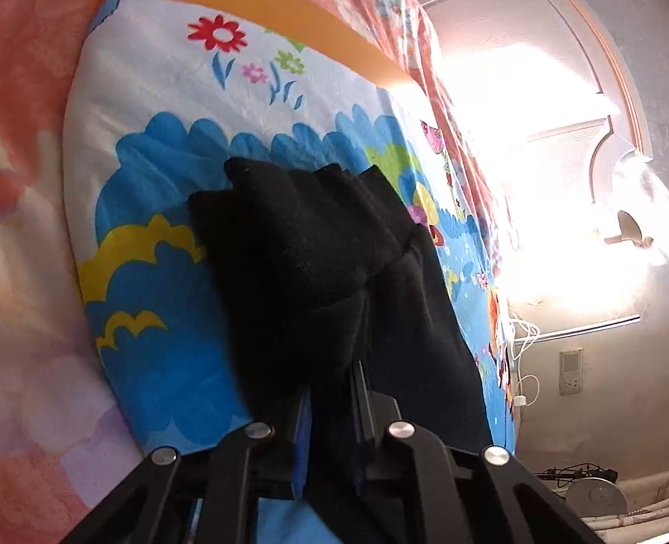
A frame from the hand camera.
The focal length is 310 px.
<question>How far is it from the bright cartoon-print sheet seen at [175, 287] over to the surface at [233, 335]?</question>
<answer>The direct distance between the bright cartoon-print sheet seen at [175, 287] and the surface at [233, 335] works out to 3.4 centimeters.</answer>
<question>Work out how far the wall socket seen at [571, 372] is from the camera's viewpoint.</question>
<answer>The estimated depth of the wall socket seen at [571, 372] from the camera is 79.7 centimeters.</answer>
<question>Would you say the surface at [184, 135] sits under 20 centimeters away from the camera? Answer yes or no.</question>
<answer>Yes</answer>
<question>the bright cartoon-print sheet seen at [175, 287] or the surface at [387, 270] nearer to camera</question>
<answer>Between the surface at [387, 270] and the bright cartoon-print sheet seen at [175, 287], the nearer to the camera turns out to be the bright cartoon-print sheet seen at [175, 287].</answer>
